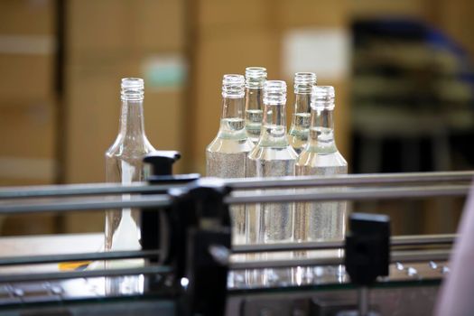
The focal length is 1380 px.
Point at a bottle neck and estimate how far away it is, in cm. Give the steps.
Position in the image: (322, 130)
Edges: (320, 107), (324, 150)
Size in pixels = √((324 − 320)² + (150 − 107)²) = 43 px
Real size ≈ 6.5 cm
Distance from the camera = focal length × real size / size in pixels = 1380 × 6.5 / 43 = 208.6 cm
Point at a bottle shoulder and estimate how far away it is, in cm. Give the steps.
Position in the image: (321, 159)
Edges: (298, 158), (346, 161)
Size in pixels = √((346 − 298)² + (161 − 158)²) = 48 px
Real size ≈ 7.3 cm
Distance from the camera = focal length × real size / size in pixels = 1380 × 7.3 / 48 = 209.9 cm
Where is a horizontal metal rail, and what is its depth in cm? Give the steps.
Position in the image: (349, 194)
Edges: (225, 199), (469, 189)
Size in pixels = √((469 − 225)² + (199 − 189)²) = 244 px
Real size ≈ 32.5 cm
Distance from the camera = focal length × real size / size in pixels = 1380 × 32.5 / 244 = 183.8 cm
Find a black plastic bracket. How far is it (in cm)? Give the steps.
Position in the image: (367, 247)
Edges: (364, 285), (371, 214)
Size in pixels = √((371 − 364)² + (285 − 214)²) = 71 px
Real size ≈ 9.5 cm
Distance from the camera = focal length × real size / size in pixels = 1380 × 9.5 / 71 = 184.6 cm
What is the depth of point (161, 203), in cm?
178.7
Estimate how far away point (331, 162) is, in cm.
211.4
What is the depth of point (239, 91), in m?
2.167
